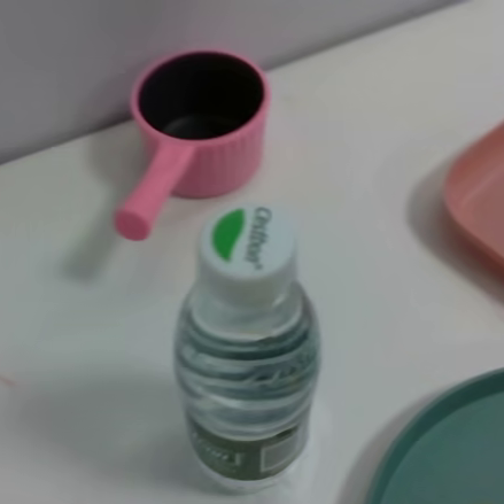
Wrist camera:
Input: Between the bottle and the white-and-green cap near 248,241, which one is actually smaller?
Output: white-and-green cap
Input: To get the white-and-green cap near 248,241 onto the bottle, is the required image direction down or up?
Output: down
